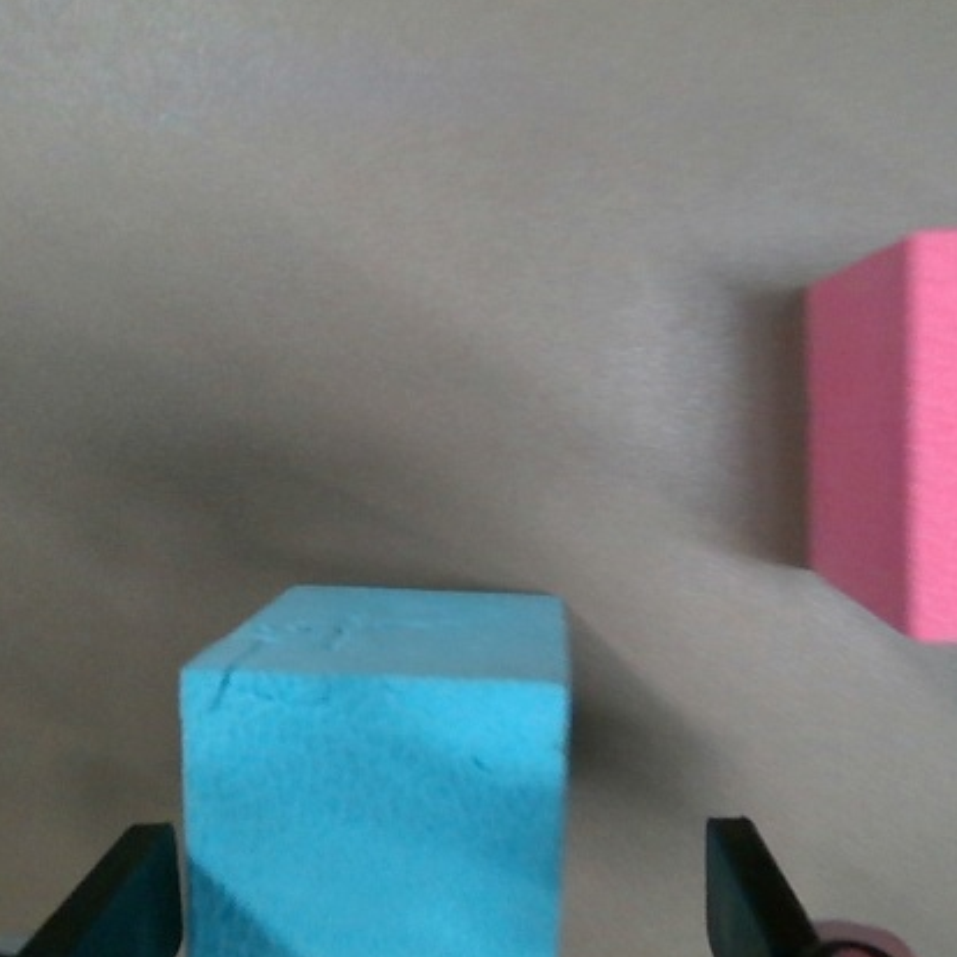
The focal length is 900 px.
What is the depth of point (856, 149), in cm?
17.6
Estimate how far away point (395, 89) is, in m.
0.181
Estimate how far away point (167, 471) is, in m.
0.191
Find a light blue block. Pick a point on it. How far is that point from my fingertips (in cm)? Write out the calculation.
Where the fingertips would meet: pixel (444, 833), depth ≈ 16.4 cm
Light blue block: pixel (376, 728), depth ≈ 12.6 cm
Ahead = object depth - fingertip depth = 12.6 - 16.4 = -3.8 cm
Right of the fingertips ≈ -0.7 cm
Down from the fingertips ≈ -2.8 cm
Straight-line distance = √(ahead² + right² + down²) = √((-3.8)² + (-0.7)² + (-2.8)²) = 4.8 cm
